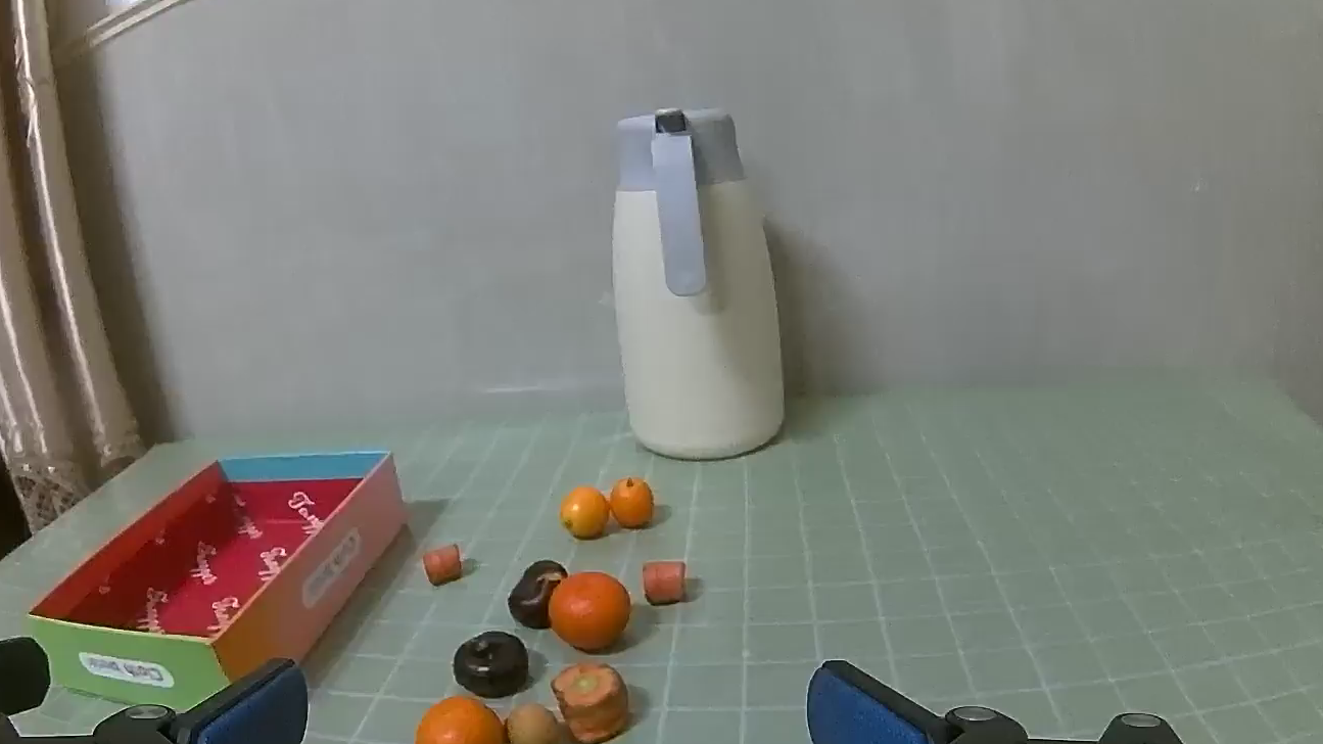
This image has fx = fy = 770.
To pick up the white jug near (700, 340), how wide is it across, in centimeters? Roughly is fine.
That'd be about 12cm.
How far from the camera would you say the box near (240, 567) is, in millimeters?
About 530mm.
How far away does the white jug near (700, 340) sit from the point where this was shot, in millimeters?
About 542mm.
